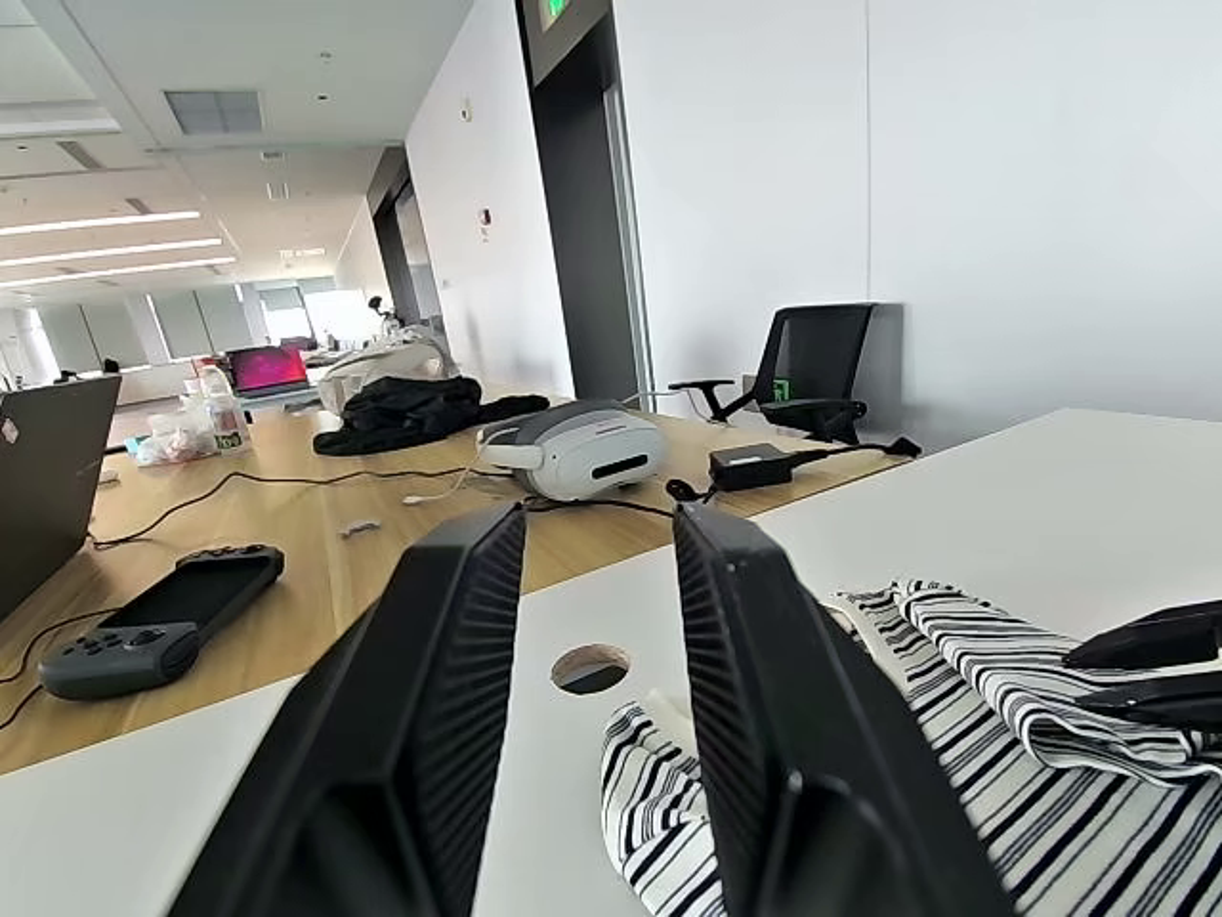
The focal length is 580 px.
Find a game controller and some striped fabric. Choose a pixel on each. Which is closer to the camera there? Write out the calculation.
Game controller: at (149, 640), depth ≈ 39.3 cm
Striped fabric: at (1093, 839), depth ≈ 20.9 cm
Compare the depths: 20.9 < 39.3
Closer: striped fabric
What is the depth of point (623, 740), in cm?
27.0
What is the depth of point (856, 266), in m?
1.416
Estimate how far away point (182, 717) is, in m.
0.357
